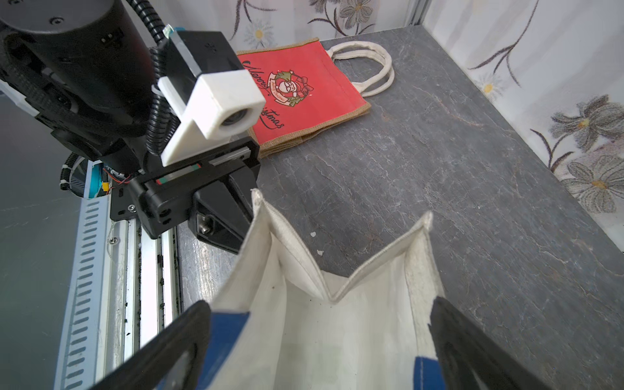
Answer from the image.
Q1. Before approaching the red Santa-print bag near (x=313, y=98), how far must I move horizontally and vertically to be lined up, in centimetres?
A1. left by 1, then up by 4

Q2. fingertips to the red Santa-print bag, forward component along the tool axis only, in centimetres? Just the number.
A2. 44

